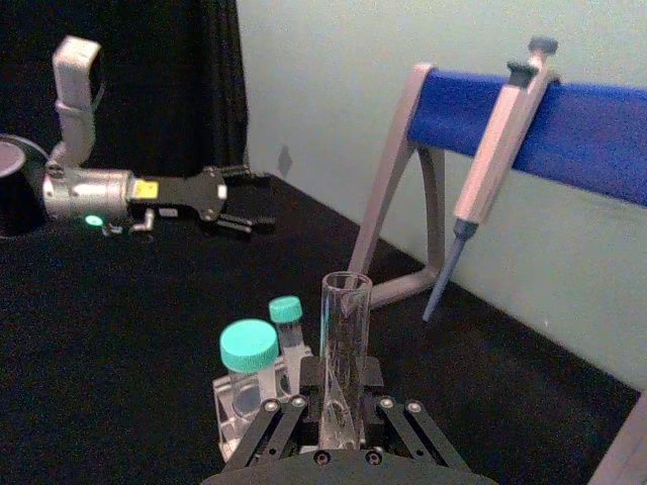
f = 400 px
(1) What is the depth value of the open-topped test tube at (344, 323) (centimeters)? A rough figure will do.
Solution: 14 cm
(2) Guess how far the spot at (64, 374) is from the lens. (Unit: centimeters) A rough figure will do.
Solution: 37 cm
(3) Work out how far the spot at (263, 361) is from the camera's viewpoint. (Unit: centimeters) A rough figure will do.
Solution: 23 cm
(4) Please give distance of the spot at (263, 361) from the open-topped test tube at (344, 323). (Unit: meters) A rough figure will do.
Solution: 0.11 m
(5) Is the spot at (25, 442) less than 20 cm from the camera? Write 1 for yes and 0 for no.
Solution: 0
